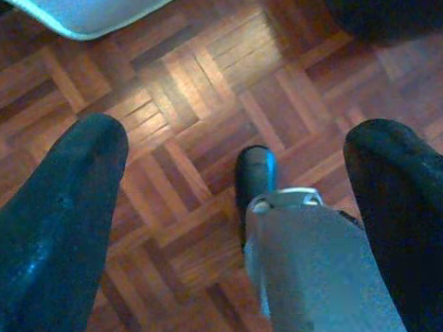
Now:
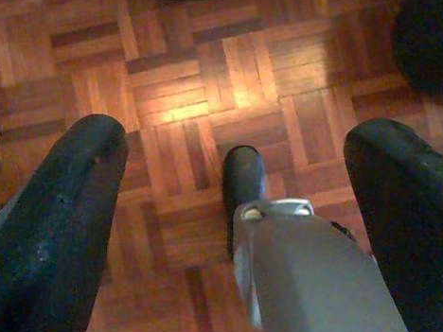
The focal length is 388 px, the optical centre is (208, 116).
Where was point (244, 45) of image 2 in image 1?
[185, 56]
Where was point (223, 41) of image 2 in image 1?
[163, 59]
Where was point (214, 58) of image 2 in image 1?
[160, 79]
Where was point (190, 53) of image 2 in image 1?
[135, 83]
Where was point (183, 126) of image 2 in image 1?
[153, 156]
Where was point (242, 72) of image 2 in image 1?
[192, 83]
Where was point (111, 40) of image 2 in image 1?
[52, 98]
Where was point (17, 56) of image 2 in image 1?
out of view
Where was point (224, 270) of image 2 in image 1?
[241, 275]
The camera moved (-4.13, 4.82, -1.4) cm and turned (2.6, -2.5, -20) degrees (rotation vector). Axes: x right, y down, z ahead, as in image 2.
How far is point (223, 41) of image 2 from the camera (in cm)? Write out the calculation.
Match in image 1: (163, 59)
Lens distortion: small
Without the rotation = (163, 59) rotated by (-2.6, 2.5, 20) degrees = (199, 68)
Parallax in y = 68 − 41 = 27 px
Pixels from centre = 68 − 116 = -48 px
Depth = (focal length × move down − pixels from centre × move ahead) / parallax = (388 × 4.82 − (-48) × (-1.4)) / 27 = (1870.16 − 67.2) / 27 = 1802.96 / 27 = 66.8 cm
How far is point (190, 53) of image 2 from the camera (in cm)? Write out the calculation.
Match in image 1: (135, 83)
Lens distortion: small
Without the rotation = (135, 83) rotated by (-2.6, 2.5, 20) degrees = (165, 81)
Parallax in y = 81 − 53 = 28 px
Pixels from centre = 81 − 116 = -35 px
Depth = (focal length × move down − pixels from centre × move ahead) / parallax = (388 × 4.82 − (-35) × (-1.4)) / 28 = (1870.16 − 49) / 28 = 1821.16 / 28 = 65.0 cm
